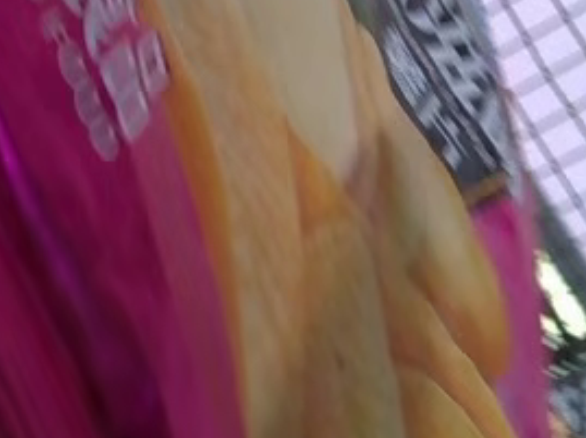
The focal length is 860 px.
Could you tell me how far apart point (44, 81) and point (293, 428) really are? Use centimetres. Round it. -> 4 cm
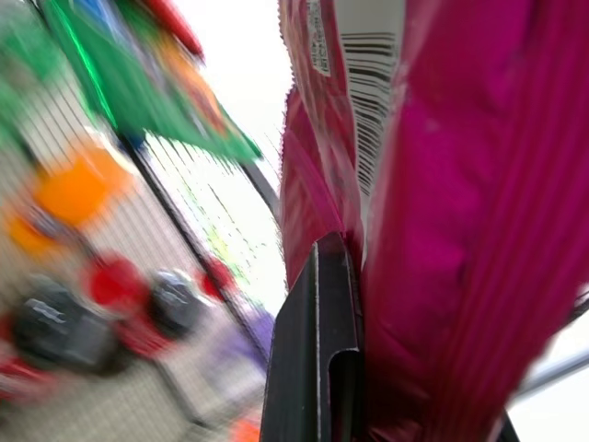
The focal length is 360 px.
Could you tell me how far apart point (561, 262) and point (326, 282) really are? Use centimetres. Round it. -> 4 cm
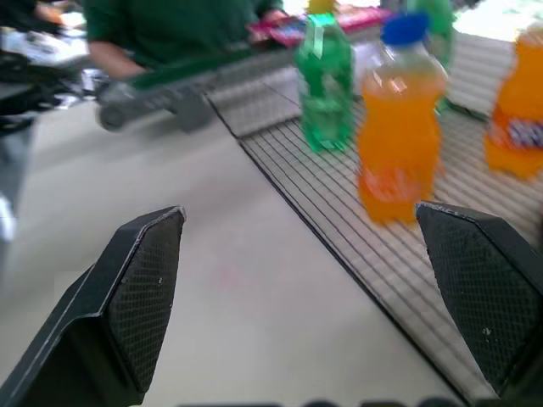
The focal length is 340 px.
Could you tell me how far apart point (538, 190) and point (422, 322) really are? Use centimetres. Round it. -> 18 cm
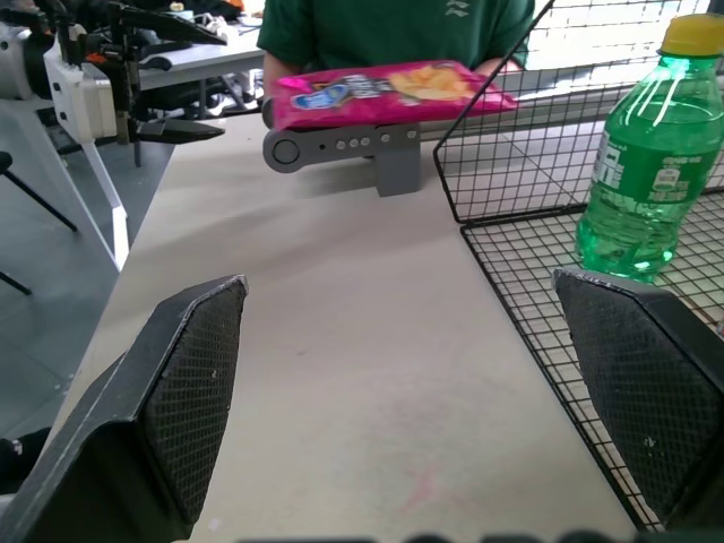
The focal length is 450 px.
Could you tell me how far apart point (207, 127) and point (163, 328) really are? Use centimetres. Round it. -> 45 cm
